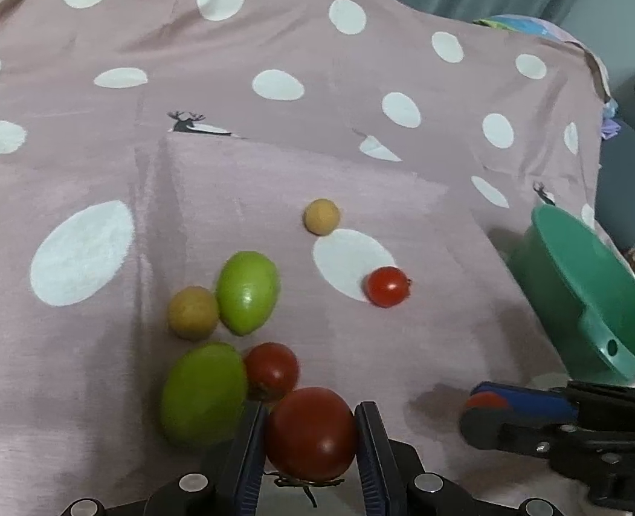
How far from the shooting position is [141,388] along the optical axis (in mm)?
129

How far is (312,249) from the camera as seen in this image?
0.875 feet

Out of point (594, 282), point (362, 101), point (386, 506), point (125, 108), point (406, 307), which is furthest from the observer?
point (362, 101)

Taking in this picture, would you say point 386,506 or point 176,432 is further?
point 176,432

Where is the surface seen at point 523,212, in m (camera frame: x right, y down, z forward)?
(0.316, -0.080, 0.512)

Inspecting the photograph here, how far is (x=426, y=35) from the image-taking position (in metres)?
0.56

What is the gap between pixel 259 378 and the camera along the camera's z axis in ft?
0.52

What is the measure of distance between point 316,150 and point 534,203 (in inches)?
16.63

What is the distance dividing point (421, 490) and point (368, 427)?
0.104 ft

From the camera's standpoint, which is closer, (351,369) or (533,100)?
(351,369)

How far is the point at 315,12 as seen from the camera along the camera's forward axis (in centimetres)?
48.2

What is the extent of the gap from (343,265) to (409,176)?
13.4 cm

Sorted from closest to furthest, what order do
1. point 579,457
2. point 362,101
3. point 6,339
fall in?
point 579,457 → point 6,339 → point 362,101

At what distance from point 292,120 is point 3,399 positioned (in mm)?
385

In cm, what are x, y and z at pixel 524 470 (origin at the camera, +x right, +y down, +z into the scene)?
(11.8, 11.4, 15.9)

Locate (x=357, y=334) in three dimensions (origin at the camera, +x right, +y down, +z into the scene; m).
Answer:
(0.025, 0.047, 0.224)

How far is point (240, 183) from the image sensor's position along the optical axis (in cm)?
26.9

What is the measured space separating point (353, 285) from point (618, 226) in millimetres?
756

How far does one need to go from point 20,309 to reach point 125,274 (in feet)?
0.21

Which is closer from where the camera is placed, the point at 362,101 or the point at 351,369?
the point at 351,369

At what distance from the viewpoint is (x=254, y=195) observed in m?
0.27

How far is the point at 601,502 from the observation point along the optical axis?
0.267 ft

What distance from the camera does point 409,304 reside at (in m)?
0.26
